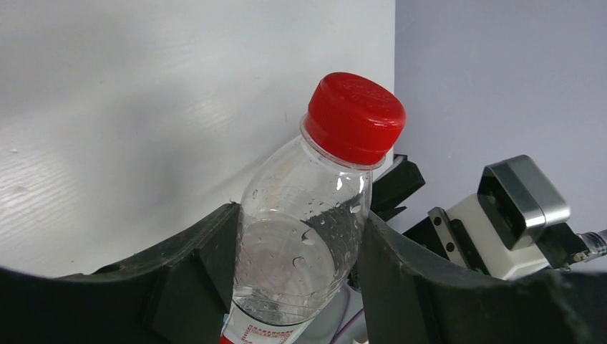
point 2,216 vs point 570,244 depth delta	1.7 inches
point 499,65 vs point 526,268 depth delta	14.0 inches
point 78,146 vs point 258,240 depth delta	4.6 inches
